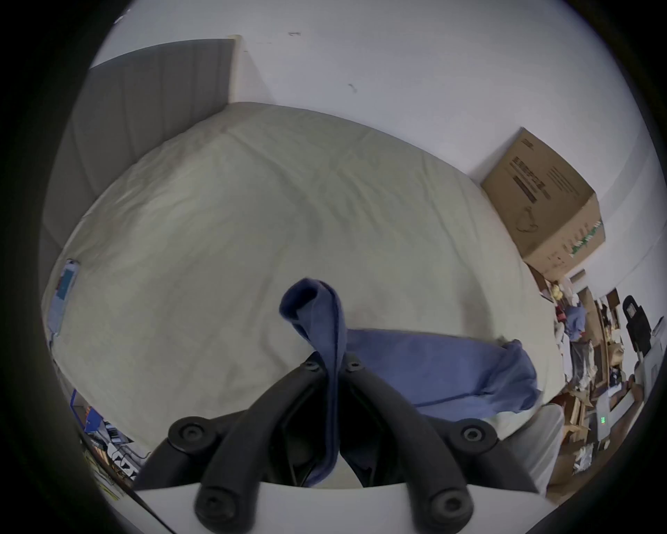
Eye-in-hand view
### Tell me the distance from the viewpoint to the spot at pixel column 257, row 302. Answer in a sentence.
Measured from the camera, the spot at pixel column 257, row 302 is 24.8 centimeters away.

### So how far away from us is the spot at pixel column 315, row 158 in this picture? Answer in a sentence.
The distance from the camera to the spot at pixel column 315, row 158 is 47.5 centimeters.

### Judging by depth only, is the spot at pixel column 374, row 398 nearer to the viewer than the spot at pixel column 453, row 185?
yes

